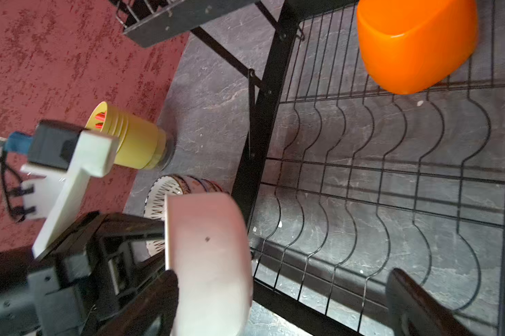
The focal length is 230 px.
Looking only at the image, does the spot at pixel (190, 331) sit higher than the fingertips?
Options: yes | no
no
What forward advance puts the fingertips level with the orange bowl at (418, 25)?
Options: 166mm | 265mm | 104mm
166mm
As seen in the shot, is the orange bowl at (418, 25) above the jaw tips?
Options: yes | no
yes
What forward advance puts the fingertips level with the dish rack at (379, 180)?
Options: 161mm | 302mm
161mm
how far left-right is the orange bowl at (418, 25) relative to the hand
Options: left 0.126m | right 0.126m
right 0.126m
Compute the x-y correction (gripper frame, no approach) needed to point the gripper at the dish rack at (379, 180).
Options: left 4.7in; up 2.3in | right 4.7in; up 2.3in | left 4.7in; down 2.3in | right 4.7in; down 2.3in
right 4.7in; down 2.3in
